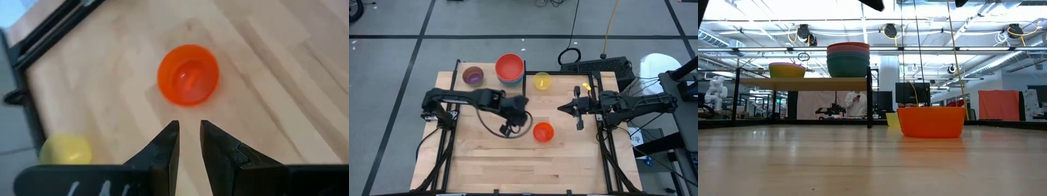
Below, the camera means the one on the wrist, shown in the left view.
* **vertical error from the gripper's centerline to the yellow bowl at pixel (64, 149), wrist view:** down by 0.203 metres
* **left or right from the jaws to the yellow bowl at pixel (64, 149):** left
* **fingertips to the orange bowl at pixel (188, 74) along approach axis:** 0.273 metres
